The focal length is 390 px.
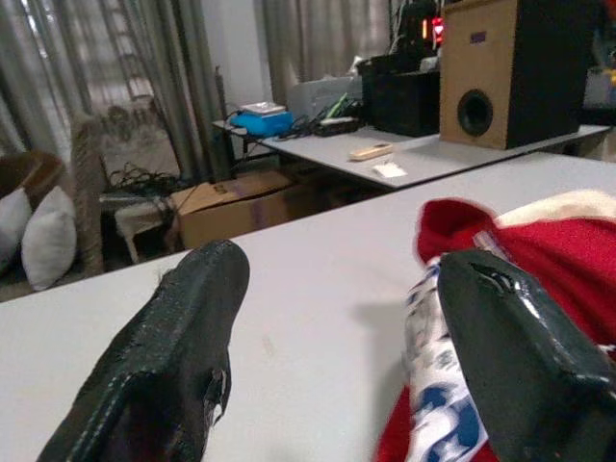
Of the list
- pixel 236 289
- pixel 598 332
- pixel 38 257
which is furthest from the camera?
pixel 38 257

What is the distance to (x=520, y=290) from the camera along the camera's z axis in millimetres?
72

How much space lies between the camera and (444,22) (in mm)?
987

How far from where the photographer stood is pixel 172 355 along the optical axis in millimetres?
60

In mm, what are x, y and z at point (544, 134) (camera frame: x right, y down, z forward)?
(556, -234, 951)

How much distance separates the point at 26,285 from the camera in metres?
1.138

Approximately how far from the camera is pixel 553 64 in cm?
88.9

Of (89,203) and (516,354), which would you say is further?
(89,203)

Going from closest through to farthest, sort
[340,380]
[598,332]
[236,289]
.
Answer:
1. [236,289]
2. [598,332]
3. [340,380]

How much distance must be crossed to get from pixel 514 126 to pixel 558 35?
20.9 cm

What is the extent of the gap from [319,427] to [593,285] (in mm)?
197

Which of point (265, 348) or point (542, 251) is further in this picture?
point (265, 348)

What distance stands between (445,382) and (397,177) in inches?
25.83

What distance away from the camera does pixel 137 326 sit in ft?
0.213

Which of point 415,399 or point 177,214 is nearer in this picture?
point 415,399

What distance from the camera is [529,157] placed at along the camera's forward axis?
857 millimetres

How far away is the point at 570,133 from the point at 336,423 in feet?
3.330

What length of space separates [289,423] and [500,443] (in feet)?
0.802

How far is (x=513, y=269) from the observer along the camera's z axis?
7.7 cm

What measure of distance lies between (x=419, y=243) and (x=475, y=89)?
31.78 inches

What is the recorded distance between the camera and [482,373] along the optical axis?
8.1cm

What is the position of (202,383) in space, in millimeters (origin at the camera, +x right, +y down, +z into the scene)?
(-20, 28, 72)

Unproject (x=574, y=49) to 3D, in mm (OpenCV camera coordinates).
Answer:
(592, -413, 898)
